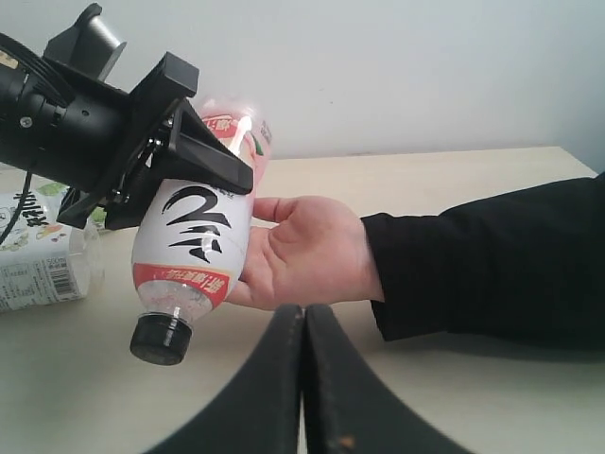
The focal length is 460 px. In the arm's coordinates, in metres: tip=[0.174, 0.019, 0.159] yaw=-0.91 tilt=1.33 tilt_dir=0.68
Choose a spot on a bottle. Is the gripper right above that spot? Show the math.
Bottle: pixel (190, 248)
Spot straight below the gripper: below the image
Offset right in the image ≈ -0.058 m
Offset up in the image ≈ 0.103 m
Image right, in the arm's axes = (cos(yaw), sin(yaw)) = (cos(-0.91), sin(-0.91)) = (0.614, -0.790)
Image up, in the arm's axes = (-sin(yaw), cos(yaw)) = (0.790, 0.614)
Move = offset right * image right + offset up * image up = -0.058 * (0.614, -0.790) + 0.103 * (0.790, 0.614) = (0.046, 0.109) m
Goal = tip + move = (0.174, 0.019) + (0.046, 0.109) = (0.220, 0.128) m
Distance to move = sqrt(0.046^2 + 0.109^2) = 0.118 m
Lined up (within 0.02 m)? 0.118 >= 0.02, so no
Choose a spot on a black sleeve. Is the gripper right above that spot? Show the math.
Black sleeve: pixel (509, 265)
Spot straight below the gripper: below the image
Offset right in the image ≈ 0.129 m
Offset up in the image ≈ 0.150 m
Image right, in the arm's axes = (cos(yaw), sin(yaw)) = (cos(-0.91), sin(-0.91)) = (0.614, -0.790)
Image up, in the arm's axes = (-sin(yaw), cos(yaw)) = (0.790, 0.614)
Move = offset right * image right + offset up * image up = 0.129 * (0.614, -0.790) + 0.150 * (0.790, 0.614) = (0.198, -0.010) m
Goal = tip + move = (0.174, 0.019) + (0.198, -0.010) = (0.372, 0.009) m
Distance to move = sqrt(0.198^2 + (-0.010)^2) = 0.198 m
Lined up (within 0.02 m)? 0.198 >= 0.02, so no
